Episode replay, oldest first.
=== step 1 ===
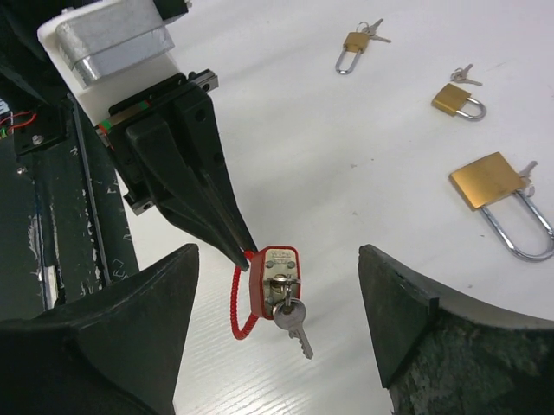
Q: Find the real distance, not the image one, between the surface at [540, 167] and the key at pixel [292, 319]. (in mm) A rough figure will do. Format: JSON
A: {"result_mm": 355}
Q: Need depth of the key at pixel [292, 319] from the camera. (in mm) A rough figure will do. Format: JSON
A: {"result_mm": 157}
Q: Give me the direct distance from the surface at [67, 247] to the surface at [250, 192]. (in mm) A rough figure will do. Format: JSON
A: {"result_mm": 222}
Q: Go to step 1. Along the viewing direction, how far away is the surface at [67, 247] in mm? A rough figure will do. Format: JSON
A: {"result_mm": 391}
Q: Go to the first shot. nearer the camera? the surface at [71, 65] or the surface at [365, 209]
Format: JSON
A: {"result": "surface at [71, 65]"}
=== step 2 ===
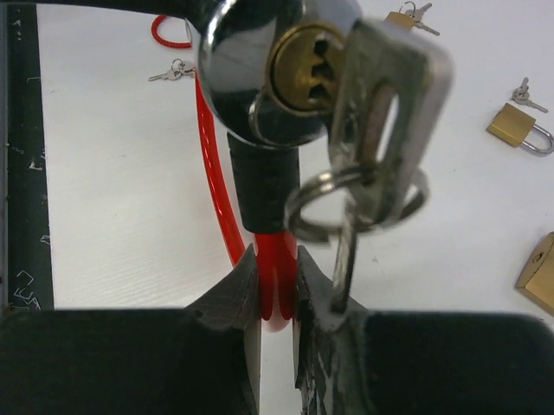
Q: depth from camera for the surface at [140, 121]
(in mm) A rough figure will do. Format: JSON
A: {"result_mm": 312}
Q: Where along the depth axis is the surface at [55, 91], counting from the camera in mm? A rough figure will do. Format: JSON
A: {"result_mm": 326}
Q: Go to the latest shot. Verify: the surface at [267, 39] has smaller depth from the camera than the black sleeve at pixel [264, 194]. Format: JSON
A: {"result": true}
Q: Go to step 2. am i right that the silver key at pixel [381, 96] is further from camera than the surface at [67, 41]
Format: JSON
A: {"result": false}
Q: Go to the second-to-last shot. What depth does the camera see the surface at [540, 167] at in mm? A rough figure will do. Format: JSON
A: {"result_mm": 360}
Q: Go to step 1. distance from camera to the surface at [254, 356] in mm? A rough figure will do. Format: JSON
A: {"result_mm": 312}
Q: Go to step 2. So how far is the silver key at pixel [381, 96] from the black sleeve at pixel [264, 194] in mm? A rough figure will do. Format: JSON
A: {"result_mm": 44}
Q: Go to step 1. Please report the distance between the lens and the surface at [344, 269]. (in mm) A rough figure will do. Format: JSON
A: {"result_mm": 338}
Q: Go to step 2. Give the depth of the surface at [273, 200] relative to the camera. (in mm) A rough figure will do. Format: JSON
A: {"result_mm": 97}
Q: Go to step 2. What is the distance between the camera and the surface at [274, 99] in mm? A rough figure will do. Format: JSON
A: {"result_mm": 80}
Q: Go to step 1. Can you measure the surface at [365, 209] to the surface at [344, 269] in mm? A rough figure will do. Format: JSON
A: {"result_mm": 71}
